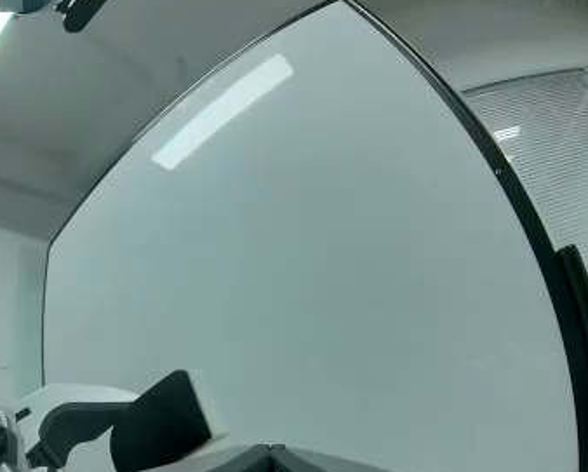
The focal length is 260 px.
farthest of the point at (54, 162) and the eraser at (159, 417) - The point at (54, 162).
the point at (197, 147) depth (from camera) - 17.9 inches.
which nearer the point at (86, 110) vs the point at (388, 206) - The point at (388, 206).
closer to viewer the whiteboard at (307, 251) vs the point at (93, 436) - The point at (93, 436).
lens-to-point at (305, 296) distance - 10.4 inches.
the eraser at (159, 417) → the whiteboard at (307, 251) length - 8.2 inches.
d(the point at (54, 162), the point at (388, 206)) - 122.5 inches.
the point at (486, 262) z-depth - 8.1 inches.
